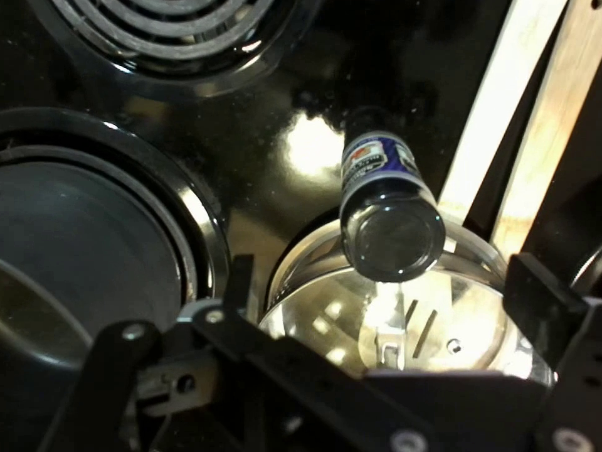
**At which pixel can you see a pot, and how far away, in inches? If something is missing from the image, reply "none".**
(100, 216), 10.4in

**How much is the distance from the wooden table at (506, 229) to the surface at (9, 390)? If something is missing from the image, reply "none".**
none

